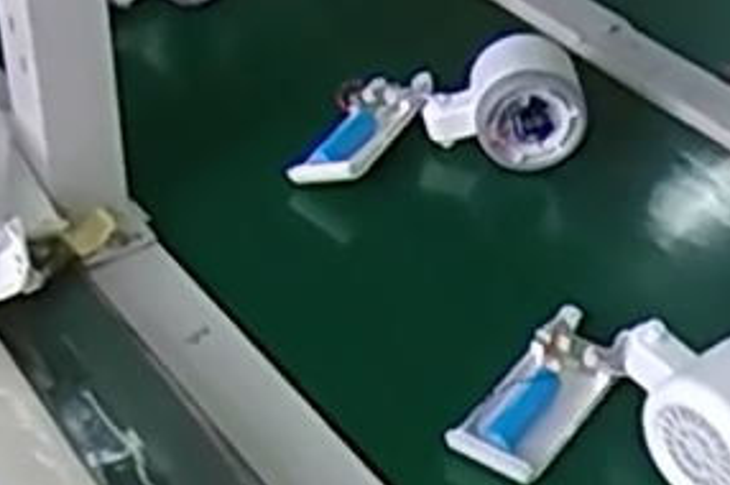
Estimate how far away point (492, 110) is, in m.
0.751
